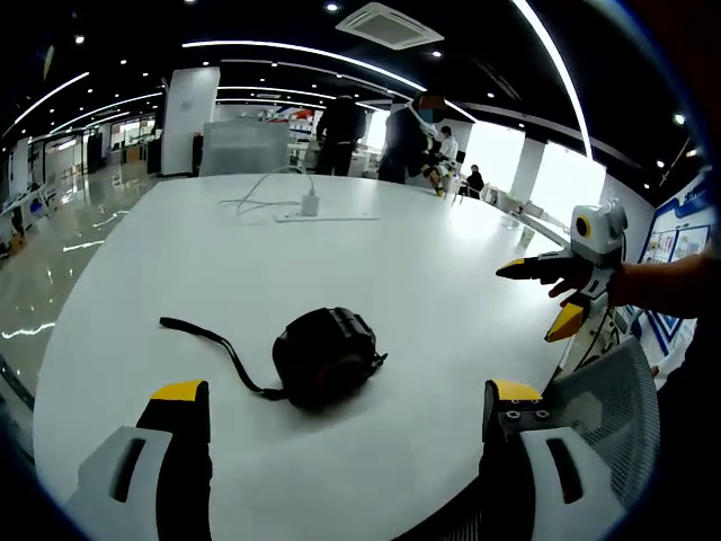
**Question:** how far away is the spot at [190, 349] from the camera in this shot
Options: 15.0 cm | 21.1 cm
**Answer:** 21.1 cm

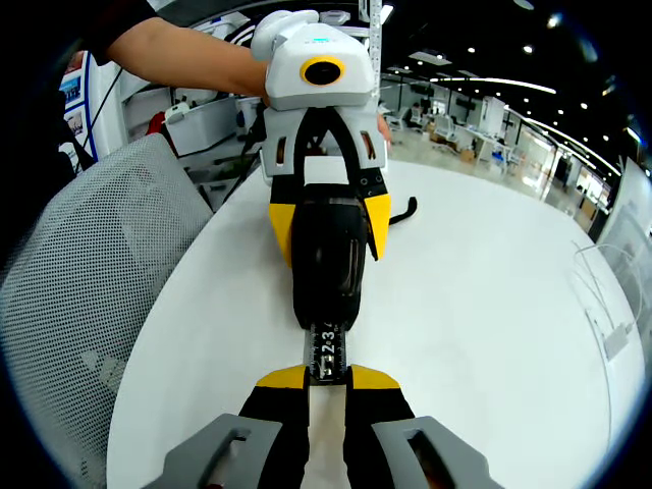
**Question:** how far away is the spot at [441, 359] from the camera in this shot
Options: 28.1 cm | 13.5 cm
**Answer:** 13.5 cm

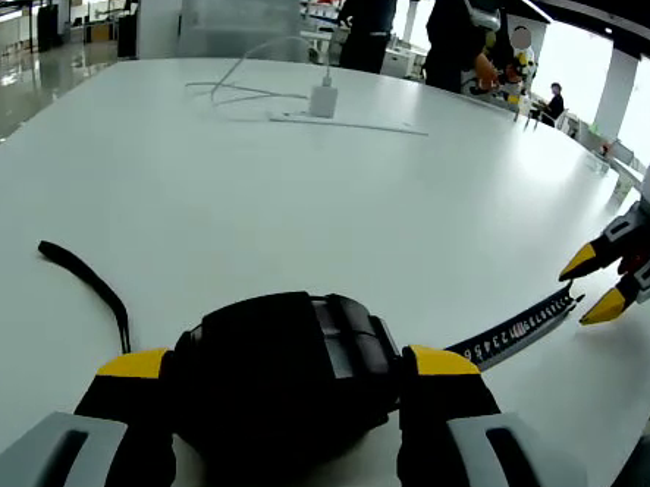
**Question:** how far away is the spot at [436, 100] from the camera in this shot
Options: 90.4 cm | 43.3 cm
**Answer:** 90.4 cm

